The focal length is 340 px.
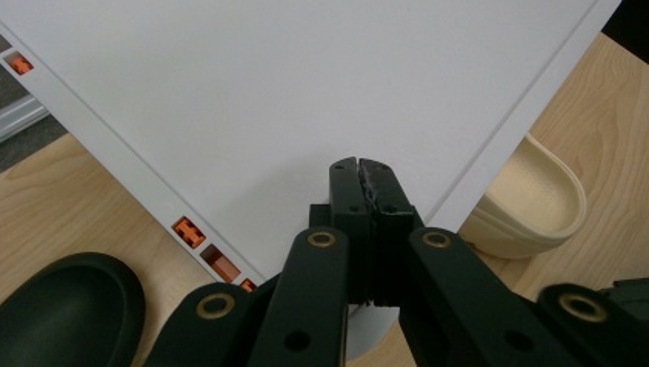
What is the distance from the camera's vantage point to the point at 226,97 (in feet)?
0.391

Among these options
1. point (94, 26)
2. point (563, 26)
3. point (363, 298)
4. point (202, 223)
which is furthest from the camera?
point (563, 26)

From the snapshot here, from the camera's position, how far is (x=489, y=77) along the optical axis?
0.138m

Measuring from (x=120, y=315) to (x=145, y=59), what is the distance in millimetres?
175

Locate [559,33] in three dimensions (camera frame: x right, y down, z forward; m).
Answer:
(0.109, -0.070, 0.153)

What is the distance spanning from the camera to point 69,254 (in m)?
0.248

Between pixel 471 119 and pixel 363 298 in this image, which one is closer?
pixel 363 298

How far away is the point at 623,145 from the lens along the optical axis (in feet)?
1.173

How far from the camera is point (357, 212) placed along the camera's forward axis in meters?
0.075

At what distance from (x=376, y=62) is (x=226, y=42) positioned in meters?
0.059

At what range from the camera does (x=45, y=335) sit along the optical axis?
0.679 ft

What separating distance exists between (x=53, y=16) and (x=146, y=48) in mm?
36

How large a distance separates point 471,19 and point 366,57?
0.057 meters

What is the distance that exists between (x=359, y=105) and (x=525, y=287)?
0.835ft

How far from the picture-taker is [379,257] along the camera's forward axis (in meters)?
0.078

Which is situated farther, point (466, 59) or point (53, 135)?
point (53, 135)

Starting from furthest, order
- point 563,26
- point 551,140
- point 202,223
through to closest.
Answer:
point 551,140, point 563,26, point 202,223

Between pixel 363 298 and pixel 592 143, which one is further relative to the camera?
pixel 592 143

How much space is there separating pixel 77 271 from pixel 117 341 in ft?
0.181

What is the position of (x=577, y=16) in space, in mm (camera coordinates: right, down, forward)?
(121, -80, 158)

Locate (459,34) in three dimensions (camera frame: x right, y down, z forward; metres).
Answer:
(0.059, -0.065, 0.145)

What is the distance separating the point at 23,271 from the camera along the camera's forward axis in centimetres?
24.0

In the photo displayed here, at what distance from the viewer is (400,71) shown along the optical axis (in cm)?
13.4
